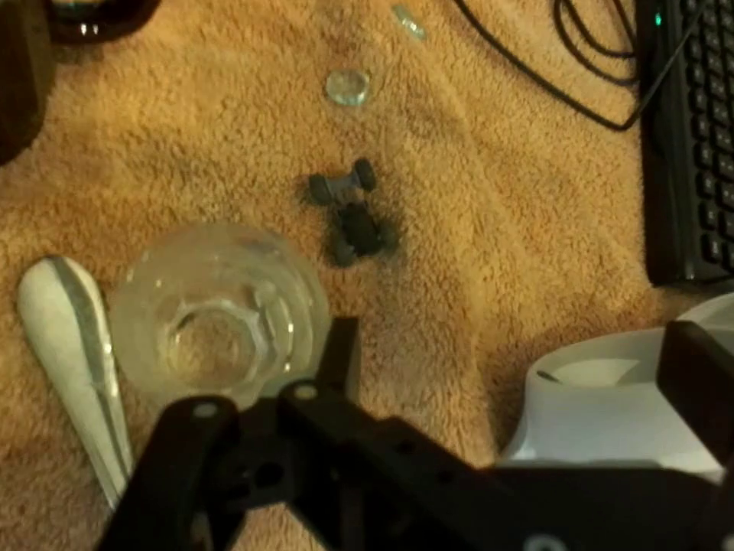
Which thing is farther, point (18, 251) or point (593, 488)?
point (18, 251)

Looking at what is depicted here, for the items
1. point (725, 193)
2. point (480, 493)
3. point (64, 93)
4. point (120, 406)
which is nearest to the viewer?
point (480, 493)

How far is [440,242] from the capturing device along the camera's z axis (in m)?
0.224

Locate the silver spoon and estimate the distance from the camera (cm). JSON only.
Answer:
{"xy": [79, 360], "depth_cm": 18.0}

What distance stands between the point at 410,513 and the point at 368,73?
0.695 feet

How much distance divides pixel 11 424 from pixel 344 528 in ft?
0.405

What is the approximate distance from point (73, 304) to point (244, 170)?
7.7 centimetres

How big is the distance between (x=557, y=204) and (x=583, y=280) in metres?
0.040

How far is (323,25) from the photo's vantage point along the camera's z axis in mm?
254

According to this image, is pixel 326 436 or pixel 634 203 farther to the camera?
pixel 634 203

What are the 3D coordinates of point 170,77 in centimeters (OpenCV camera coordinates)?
(-7.6, -7.6, 22.2)

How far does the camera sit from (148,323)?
0.191 metres

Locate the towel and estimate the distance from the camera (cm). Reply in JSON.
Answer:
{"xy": [528, 199], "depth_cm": 27.0}

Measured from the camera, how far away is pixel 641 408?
170 millimetres

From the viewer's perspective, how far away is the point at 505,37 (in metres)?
0.294

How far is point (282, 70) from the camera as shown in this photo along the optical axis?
0.786 feet

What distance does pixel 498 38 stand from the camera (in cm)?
29.2

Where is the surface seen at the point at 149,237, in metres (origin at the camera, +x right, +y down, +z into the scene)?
(-0.076, -0.013, 0.201)

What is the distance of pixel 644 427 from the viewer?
0.170 m
